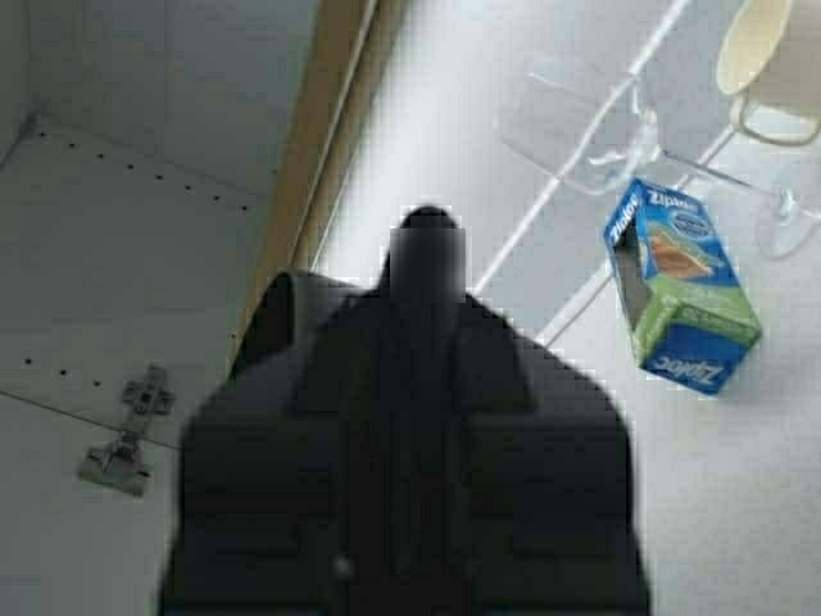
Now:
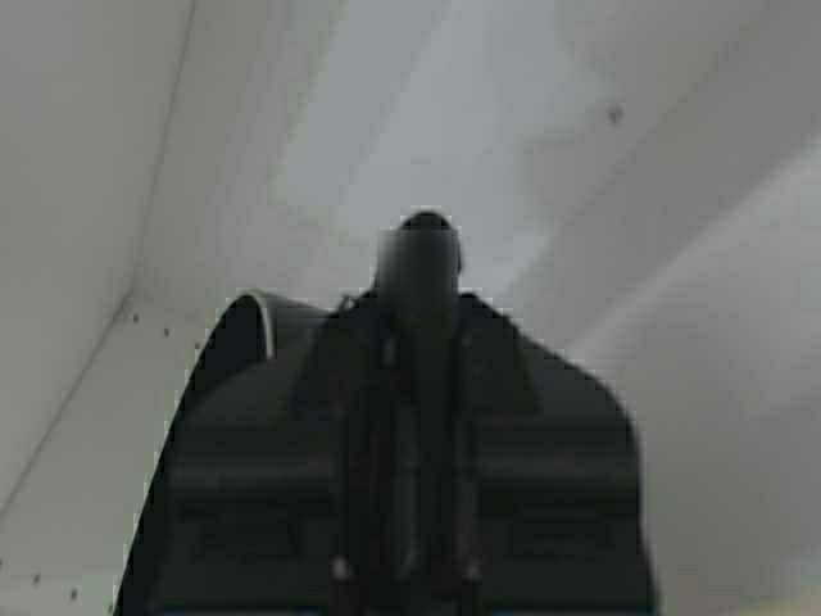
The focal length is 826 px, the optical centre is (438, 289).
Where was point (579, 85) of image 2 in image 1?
out of view
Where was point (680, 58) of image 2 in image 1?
out of view
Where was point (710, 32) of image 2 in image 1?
out of view
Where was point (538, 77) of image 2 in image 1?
out of view
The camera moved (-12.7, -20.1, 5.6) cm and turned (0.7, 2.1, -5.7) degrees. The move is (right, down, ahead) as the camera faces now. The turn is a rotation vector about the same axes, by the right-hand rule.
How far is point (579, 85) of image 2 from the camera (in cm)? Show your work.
Match in image 1: out of view, so can't triangulate
Depth ≈ 44.3 cm
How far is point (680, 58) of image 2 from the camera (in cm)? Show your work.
Match in image 1: out of view, so can't triangulate
Depth ≈ 41.3 cm
